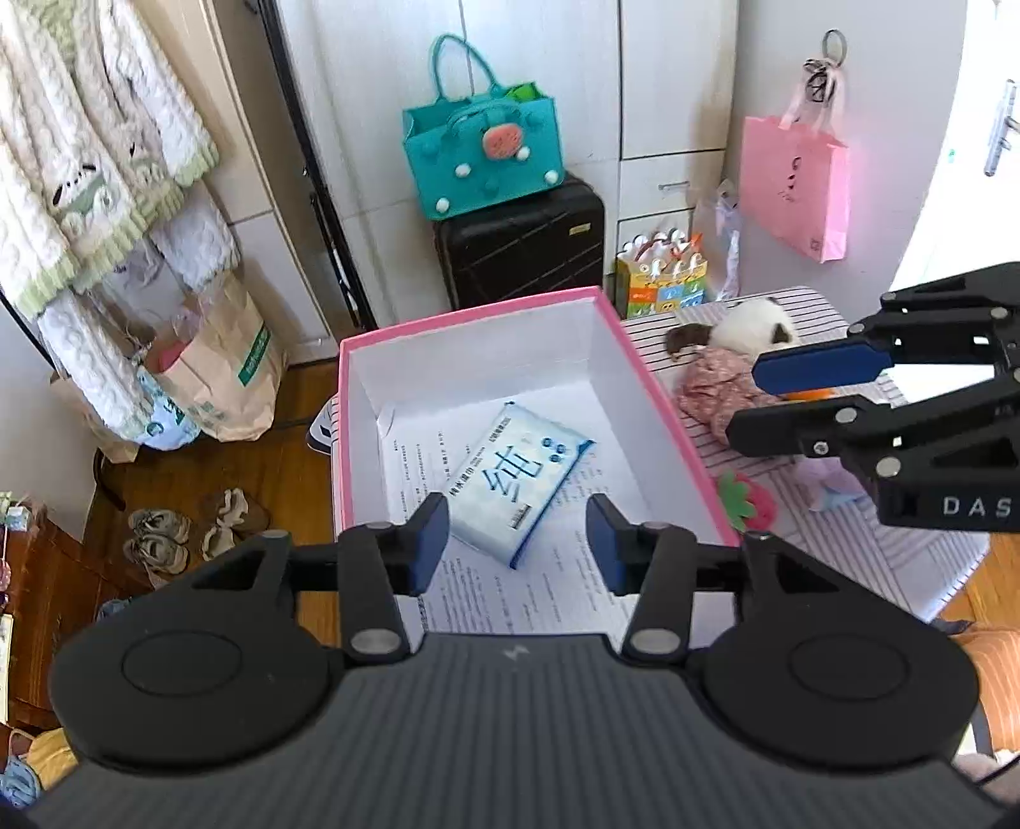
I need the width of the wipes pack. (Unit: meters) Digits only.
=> 0.075
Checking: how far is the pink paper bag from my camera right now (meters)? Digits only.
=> 0.817
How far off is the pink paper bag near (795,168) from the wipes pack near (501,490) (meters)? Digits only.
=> 0.953
